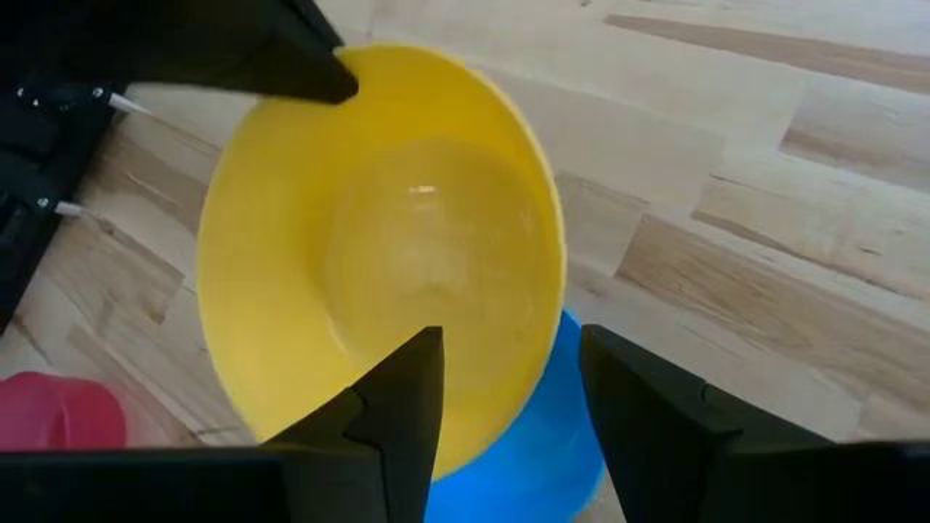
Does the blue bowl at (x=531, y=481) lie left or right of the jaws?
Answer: Right.
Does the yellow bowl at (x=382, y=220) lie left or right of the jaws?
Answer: Left.
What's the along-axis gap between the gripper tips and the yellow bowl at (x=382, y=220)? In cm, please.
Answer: 6.4 cm.
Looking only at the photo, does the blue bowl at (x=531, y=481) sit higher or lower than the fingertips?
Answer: Lower.
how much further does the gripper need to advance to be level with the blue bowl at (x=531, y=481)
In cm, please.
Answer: 9.0 cm.
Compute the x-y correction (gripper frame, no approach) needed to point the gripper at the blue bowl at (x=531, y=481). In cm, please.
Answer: Right 1.8 cm, down 13.3 cm.
